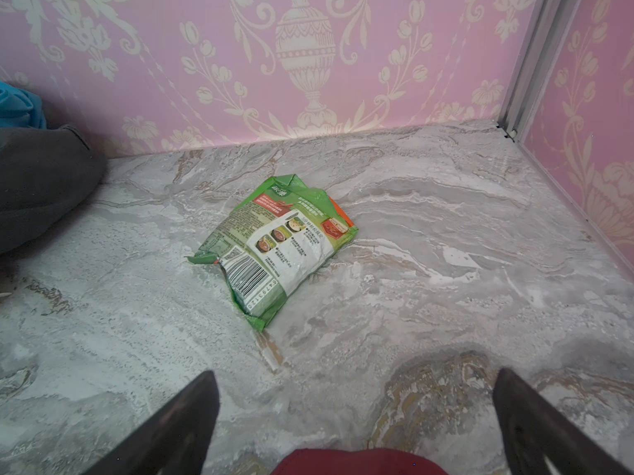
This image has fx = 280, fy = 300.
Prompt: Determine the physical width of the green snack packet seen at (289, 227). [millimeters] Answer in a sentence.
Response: The real width of the green snack packet seen at (289, 227) is roughly 133 millimeters.

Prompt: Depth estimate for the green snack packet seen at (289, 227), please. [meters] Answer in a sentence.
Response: Along the camera's viewing axis, the green snack packet seen at (289, 227) is 0.273 meters out.

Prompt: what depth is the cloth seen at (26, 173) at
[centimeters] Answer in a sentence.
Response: Relative to the camera, the cloth seen at (26, 173) sits at a depth of 28.4 centimeters.

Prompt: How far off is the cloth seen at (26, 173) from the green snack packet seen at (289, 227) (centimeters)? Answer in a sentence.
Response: Measured point to point, the green snack packet seen at (289, 227) and the cloth seen at (26, 173) are 27.5 centimeters apart.

